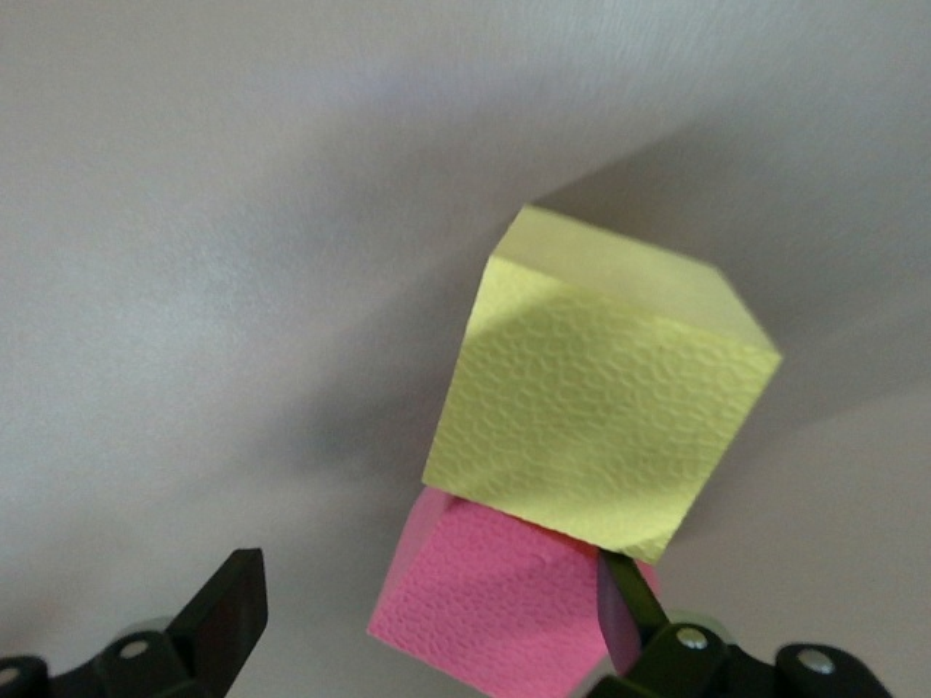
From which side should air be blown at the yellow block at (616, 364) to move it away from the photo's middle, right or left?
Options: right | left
left
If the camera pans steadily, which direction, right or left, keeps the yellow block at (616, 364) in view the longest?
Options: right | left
right
